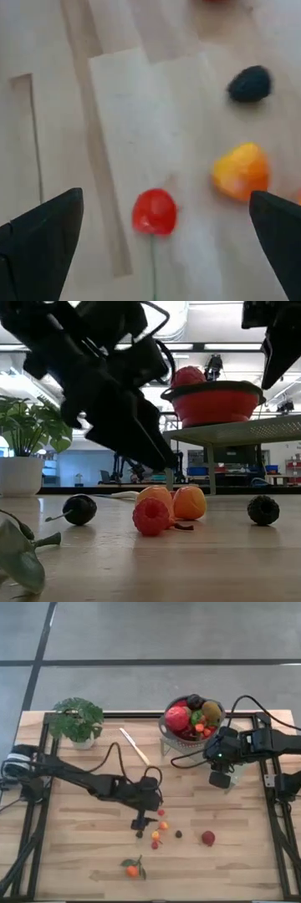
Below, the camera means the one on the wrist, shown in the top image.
Prompt: From the gripper's perspective, how far above or below its aim is the red berry at (154, 211)?
Response: Down 20 millimeters.

Prompt: Would the tool's pointing direction hit within 30 millimeters of the dark berry at (250, 85)? Answer yes or no.
Response: No.

Prompt: what's the forward distance to the dark berry at (250, 85) from the fingertips along the gripper's axis
Response: 74 millimeters.

Prompt: What's the sideways correction so the jaws line up with the red berry at (154, 211)?
Response: Left 4 millimeters.

